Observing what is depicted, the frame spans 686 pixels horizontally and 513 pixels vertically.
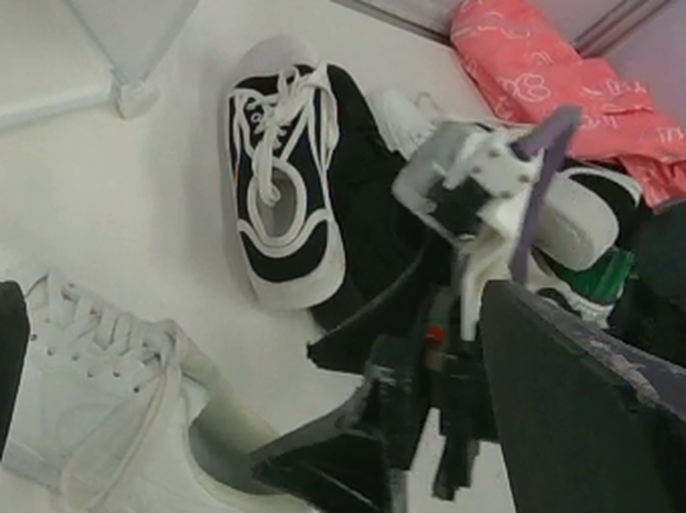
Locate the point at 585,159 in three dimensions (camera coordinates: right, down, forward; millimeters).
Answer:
(284, -117, 961)

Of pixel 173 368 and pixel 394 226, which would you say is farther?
pixel 394 226

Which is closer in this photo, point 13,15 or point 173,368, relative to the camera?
point 173,368

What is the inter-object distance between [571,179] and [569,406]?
62.7 cm

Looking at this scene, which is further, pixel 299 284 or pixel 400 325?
pixel 299 284

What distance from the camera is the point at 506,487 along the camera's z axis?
2.319ft

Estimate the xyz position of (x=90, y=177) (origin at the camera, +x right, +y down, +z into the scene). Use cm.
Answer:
(-19.1, -6.0, 58.1)

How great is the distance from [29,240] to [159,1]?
0.205 metres

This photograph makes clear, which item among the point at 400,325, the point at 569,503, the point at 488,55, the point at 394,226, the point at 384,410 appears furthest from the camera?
the point at 488,55

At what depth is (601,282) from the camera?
737 millimetres

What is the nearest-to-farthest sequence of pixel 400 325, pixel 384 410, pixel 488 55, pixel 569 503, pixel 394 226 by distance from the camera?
pixel 569 503
pixel 384 410
pixel 400 325
pixel 394 226
pixel 488 55

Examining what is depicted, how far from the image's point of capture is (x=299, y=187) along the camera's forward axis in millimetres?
584

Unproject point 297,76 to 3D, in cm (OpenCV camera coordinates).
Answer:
(-3.8, -15.0, 64.9)

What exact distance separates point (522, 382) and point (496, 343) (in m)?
0.015

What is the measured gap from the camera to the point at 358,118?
0.710 meters

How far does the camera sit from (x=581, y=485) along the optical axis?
4.29 inches

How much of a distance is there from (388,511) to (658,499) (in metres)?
0.263

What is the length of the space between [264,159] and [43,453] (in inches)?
10.53

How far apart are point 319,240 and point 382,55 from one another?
408 mm

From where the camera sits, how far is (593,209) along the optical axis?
2.261 feet

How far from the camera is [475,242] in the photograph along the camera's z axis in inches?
12.06

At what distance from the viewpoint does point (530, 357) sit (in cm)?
12.6

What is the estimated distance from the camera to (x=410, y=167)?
311 millimetres
